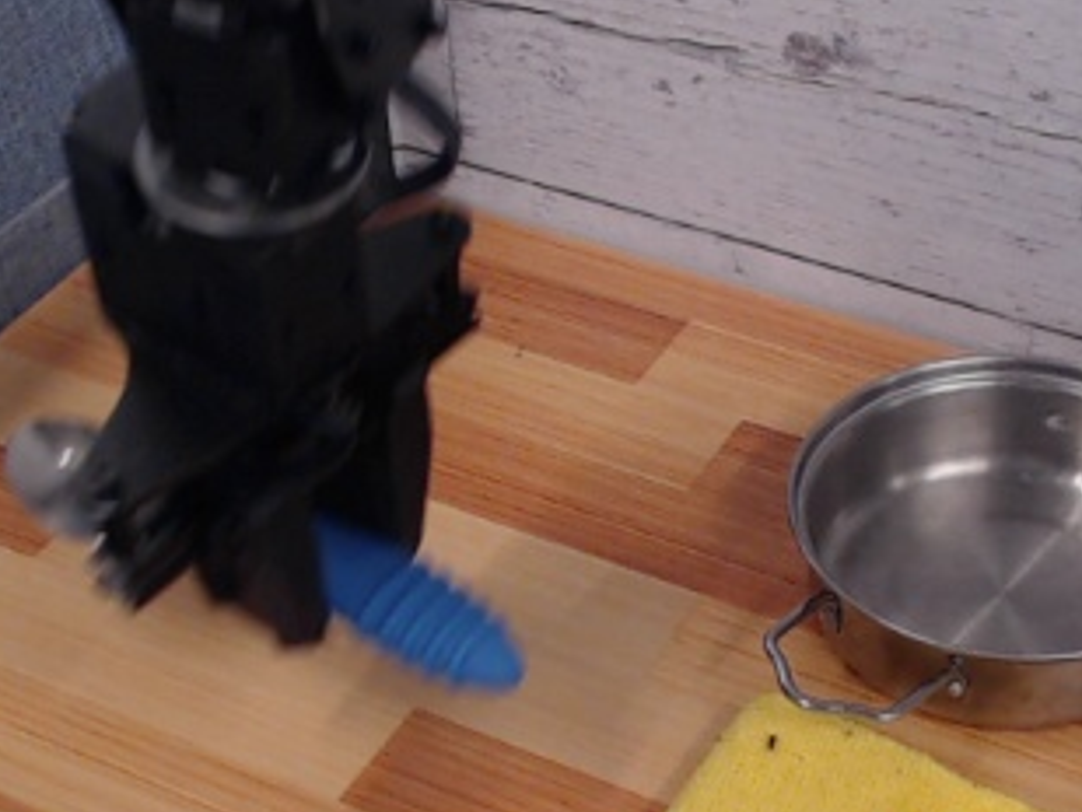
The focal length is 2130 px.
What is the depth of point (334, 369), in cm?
40.0
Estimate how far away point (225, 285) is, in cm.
37.8
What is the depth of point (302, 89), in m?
0.351
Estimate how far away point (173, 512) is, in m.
0.399
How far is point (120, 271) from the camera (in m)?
0.396
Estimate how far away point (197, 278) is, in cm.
38.2
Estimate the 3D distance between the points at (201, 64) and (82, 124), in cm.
4.4
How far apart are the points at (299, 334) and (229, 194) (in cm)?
3.5
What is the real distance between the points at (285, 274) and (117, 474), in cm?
4.7
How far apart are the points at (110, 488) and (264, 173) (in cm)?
6.3
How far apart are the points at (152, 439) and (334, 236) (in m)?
0.049
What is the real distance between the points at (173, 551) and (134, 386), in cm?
3.1
